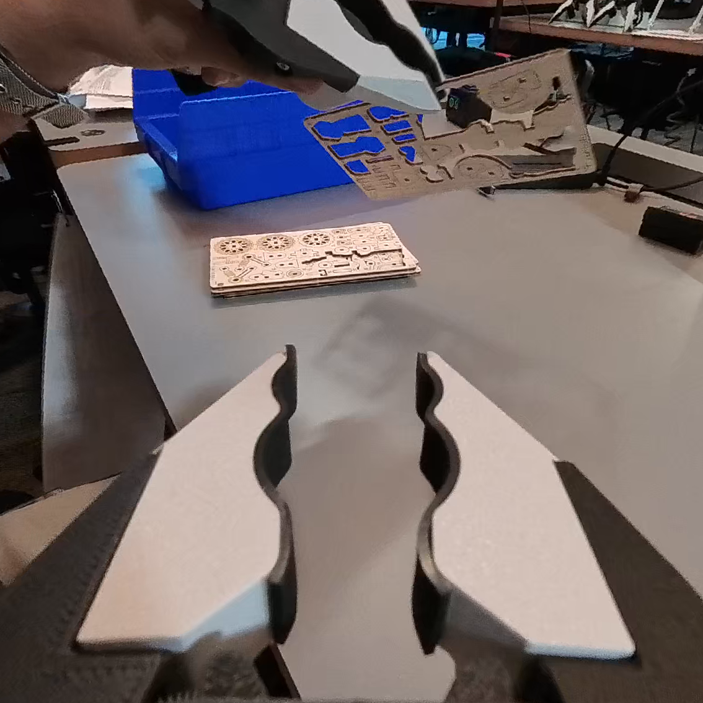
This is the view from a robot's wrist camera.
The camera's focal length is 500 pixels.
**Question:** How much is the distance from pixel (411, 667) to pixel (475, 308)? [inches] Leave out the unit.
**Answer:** 10.6

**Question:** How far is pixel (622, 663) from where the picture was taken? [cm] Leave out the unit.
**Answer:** 5.7

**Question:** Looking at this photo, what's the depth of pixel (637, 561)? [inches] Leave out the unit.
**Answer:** 2.7

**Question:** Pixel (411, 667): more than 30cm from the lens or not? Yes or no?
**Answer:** no

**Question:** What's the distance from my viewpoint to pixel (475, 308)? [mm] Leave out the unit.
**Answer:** 391

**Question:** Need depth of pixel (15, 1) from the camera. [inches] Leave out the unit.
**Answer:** 9.8

